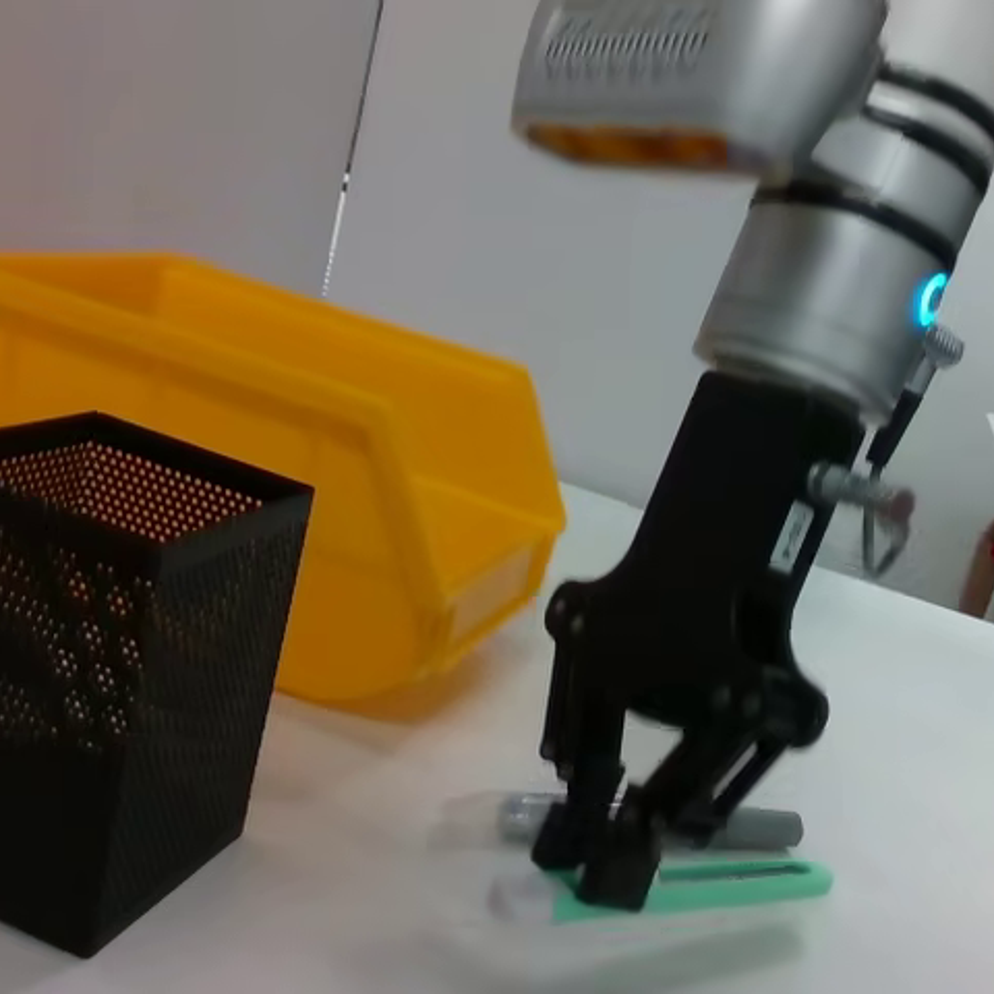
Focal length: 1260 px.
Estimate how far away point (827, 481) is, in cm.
31.7
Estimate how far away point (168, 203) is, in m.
0.66
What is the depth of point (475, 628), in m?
0.47
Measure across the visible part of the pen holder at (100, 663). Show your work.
Real span ≈ 13.3 cm
Edges: (25, 930), (133, 424)
Apparent span = √((133 − 25)² + (930 − 424)²) = 517 px
